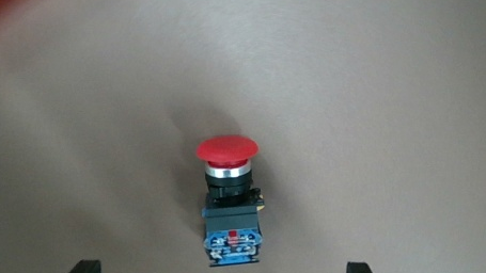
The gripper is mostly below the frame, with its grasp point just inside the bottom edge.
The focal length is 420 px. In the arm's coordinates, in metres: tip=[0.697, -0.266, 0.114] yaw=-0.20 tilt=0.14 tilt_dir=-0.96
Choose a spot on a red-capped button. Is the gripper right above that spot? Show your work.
Red-capped button: pixel (232, 149)
Going straight down, the gripper lands at: (219, 190)
Offset right in the picture ~ 0.008 m
Offset up in the picture ~ 0.024 m
Picture right, in the arm's axes = (cos(yaw), sin(yaw)) = (cos(-0.20), sin(-0.20)) = (0.980, -0.199)
Picture up, in the arm's axes = (-sin(yaw), cos(yaw)) = (0.199, 0.980)
Move = offset right * picture right + offset up * picture up = 0.008 * (0.980, -0.199) + 0.024 * (0.199, 0.980) = (0.013, 0.022) m
New position = tip + move = (0.697, -0.266) + (0.013, 0.022) = (0.710, -0.244) m
Length of the move = sqrt(0.013**2 + 0.022**2) = 0.026 m
Lined up (within 0.02 m)? 0.026 >= 0.02, so no
